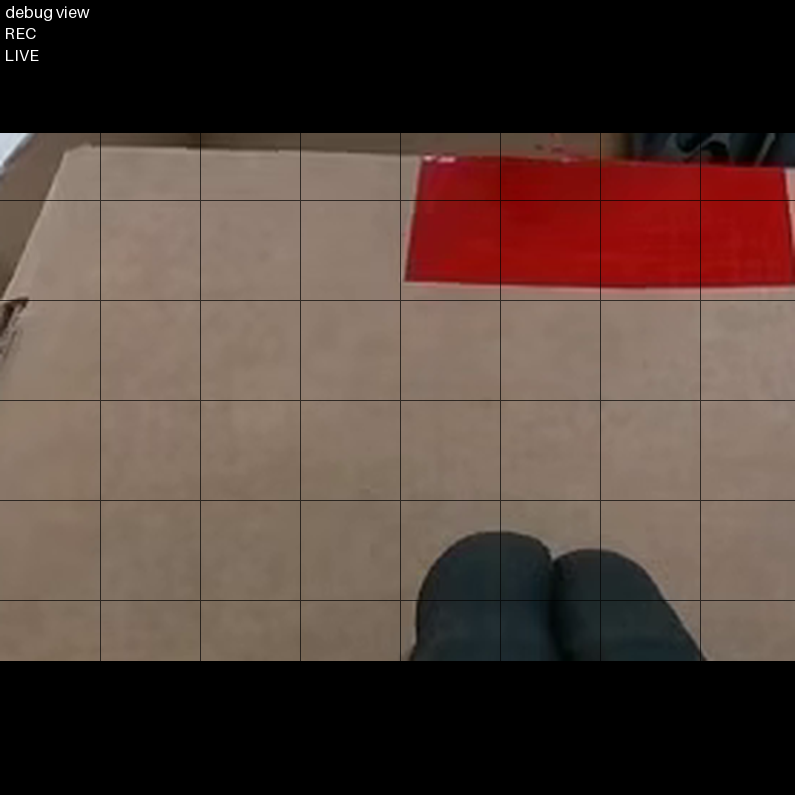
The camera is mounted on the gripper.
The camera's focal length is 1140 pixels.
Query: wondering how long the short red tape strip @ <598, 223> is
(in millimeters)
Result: 43 mm
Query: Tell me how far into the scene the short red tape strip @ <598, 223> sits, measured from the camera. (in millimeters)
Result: 130 mm
